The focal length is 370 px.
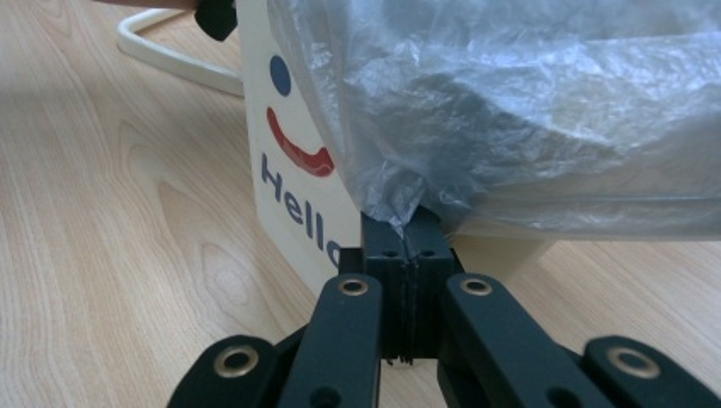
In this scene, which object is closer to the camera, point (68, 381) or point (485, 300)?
point (485, 300)

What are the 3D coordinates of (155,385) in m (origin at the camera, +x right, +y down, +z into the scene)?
(-0.086, 0.077, 0.155)

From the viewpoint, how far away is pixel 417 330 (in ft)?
0.261

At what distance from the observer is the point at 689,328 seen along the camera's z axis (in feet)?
0.737

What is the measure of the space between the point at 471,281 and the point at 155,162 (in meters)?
0.234

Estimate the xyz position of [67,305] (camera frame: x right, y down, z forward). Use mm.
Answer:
(-136, 47, 171)

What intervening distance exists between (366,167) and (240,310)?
0.125 m

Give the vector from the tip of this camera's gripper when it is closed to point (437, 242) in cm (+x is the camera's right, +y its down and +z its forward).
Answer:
(0.9, 0.2, -3.0)

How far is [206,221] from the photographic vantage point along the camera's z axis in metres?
0.216

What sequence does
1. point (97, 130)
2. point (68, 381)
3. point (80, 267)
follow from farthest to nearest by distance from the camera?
point (97, 130), point (80, 267), point (68, 381)

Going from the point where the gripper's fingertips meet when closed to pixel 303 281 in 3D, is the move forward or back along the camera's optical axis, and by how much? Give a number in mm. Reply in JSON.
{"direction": "forward", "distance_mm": 88}

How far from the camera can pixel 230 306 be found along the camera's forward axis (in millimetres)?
184

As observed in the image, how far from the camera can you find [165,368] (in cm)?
16.0

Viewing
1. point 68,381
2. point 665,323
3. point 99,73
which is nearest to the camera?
point 68,381

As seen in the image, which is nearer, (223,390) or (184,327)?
(223,390)

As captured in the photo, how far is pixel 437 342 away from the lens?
0.079m

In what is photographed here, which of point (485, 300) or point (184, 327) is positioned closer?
point (485, 300)

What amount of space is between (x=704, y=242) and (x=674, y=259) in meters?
0.046

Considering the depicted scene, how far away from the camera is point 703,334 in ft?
0.734

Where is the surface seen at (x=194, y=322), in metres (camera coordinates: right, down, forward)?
(-0.079, 0.057, 0.175)

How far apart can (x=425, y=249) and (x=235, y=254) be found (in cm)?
15.1

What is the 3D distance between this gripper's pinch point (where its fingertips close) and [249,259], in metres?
0.117

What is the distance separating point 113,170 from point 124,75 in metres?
0.115

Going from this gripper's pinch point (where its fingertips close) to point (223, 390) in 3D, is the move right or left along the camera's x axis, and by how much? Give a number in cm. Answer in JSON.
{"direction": "left", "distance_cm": 2.7}

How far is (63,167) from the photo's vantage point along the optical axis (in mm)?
225

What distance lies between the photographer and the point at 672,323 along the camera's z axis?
225 millimetres

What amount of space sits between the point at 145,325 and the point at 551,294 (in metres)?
0.224
